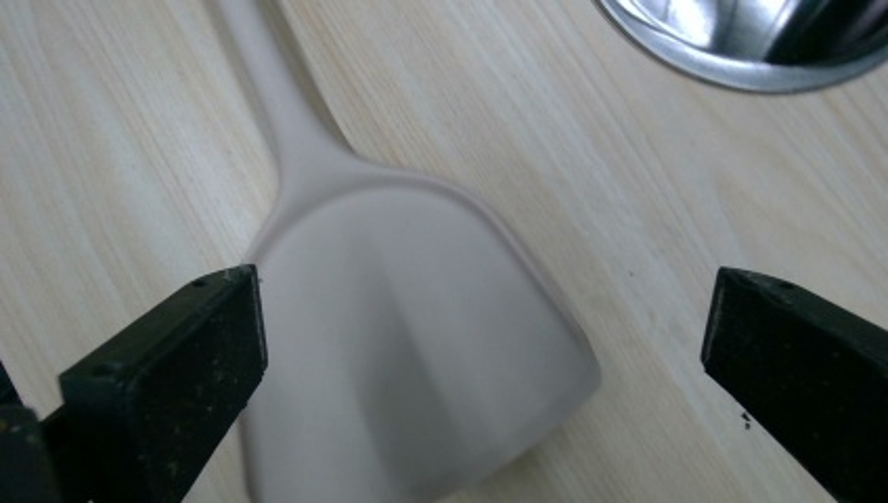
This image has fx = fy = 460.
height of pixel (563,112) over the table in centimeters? Relative to the table, the height of pixel (563,112) is 0.0 cm.
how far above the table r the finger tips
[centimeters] The tool tip's height over the table is 4.3 cm.
